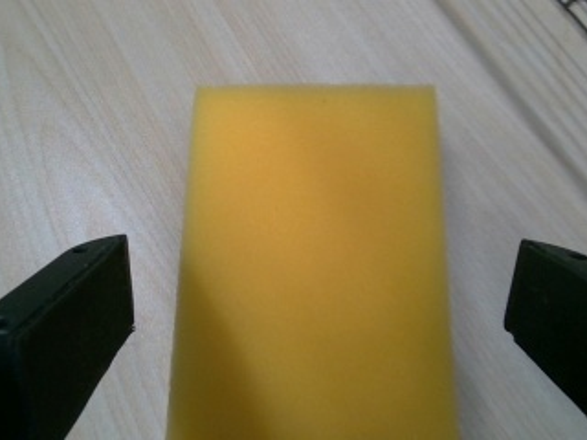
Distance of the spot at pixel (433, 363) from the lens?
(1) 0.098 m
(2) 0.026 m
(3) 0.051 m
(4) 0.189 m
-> 1
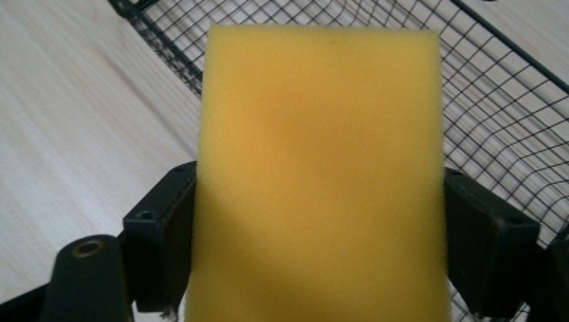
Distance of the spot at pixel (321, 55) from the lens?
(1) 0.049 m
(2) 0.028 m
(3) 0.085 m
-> 3
